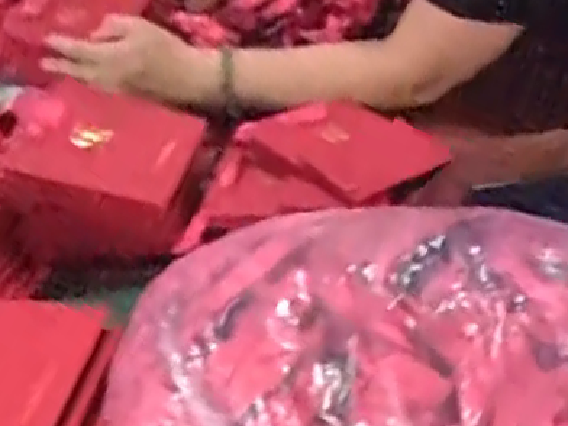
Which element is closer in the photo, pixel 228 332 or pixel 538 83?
pixel 228 332

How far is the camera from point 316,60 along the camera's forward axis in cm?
98.3

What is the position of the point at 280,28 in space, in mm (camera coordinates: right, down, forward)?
(-1, -225, 1166)

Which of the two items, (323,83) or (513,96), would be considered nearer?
(513,96)

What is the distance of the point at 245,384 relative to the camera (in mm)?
511

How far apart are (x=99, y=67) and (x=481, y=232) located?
612mm

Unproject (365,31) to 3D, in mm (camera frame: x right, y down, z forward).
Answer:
(101, -220, 1140)

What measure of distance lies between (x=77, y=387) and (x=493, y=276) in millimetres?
289

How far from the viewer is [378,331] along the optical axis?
0.487m

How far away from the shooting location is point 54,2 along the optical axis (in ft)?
3.594

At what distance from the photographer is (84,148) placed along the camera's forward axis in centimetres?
84.0

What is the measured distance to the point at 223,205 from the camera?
82.1 cm

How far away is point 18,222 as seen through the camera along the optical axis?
854mm

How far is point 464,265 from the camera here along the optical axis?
0.482 meters

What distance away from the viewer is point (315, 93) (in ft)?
3.345

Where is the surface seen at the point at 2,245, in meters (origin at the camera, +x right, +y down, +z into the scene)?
(-0.247, 0.031, 0.866)

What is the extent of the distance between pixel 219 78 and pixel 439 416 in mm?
632

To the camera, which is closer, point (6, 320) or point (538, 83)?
point (6, 320)

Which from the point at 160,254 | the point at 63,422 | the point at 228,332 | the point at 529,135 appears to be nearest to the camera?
the point at 228,332

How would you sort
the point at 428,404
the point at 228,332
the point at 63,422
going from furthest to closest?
the point at 63,422 > the point at 228,332 > the point at 428,404

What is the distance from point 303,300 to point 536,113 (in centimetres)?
46.9

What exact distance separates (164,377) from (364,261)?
0.135 meters
